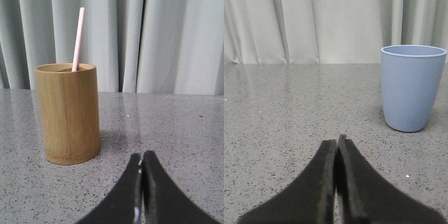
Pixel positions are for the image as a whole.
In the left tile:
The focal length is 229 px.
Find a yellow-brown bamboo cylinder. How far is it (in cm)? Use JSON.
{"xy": [69, 113], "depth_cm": 29.2}
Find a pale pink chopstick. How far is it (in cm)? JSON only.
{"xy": [78, 38], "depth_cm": 35.5}
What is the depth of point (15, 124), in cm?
44.8
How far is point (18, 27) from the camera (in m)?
0.691
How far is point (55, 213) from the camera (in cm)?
23.4
